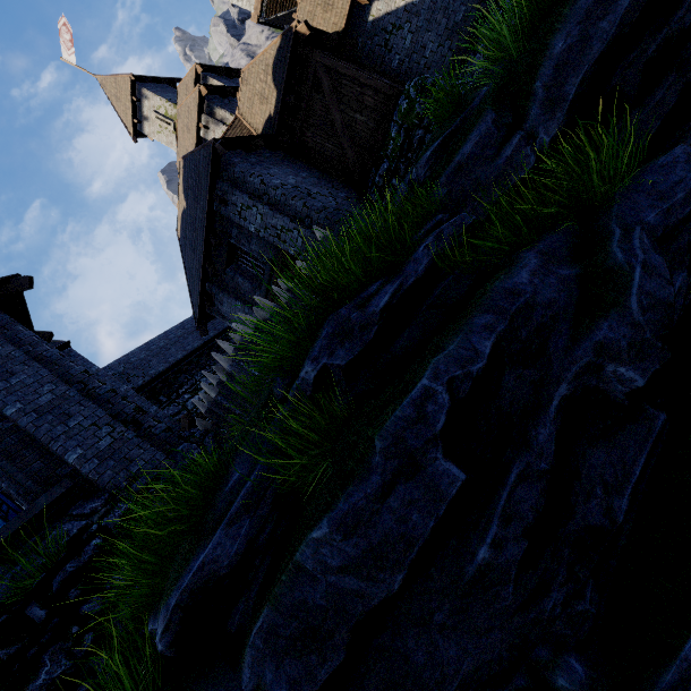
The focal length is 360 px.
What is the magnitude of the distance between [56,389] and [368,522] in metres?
7.42

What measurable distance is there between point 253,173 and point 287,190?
118 centimetres

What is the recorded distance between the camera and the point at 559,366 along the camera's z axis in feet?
9.32

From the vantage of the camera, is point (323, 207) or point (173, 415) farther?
point (173, 415)

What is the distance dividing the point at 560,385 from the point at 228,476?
3.01 m

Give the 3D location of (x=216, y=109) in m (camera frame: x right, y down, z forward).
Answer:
(-5.86, -10.77, 16.40)

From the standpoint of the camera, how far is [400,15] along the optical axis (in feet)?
39.4

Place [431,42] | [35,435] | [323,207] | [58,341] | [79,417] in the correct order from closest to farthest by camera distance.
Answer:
[35,435], [79,417], [323,207], [431,42], [58,341]

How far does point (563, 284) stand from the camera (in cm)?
316

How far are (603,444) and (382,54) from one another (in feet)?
48.5

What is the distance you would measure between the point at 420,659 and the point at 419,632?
0.55 ft

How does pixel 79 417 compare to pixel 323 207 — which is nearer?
pixel 79 417

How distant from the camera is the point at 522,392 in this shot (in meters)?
2.79

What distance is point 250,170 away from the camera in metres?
10.7

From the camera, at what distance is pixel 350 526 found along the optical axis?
2324 millimetres

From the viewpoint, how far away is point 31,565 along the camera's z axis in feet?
16.2

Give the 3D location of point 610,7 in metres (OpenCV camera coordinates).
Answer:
(2.67, -3.42, 3.65)

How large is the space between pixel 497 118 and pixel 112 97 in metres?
32.7

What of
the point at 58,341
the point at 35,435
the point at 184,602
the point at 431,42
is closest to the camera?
the point at 184,602

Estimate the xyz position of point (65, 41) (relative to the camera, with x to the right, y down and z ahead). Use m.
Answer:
(-20.98, -22.77, 26.81)

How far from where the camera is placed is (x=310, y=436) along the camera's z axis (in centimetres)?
327

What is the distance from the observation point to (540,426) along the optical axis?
9.08 ft
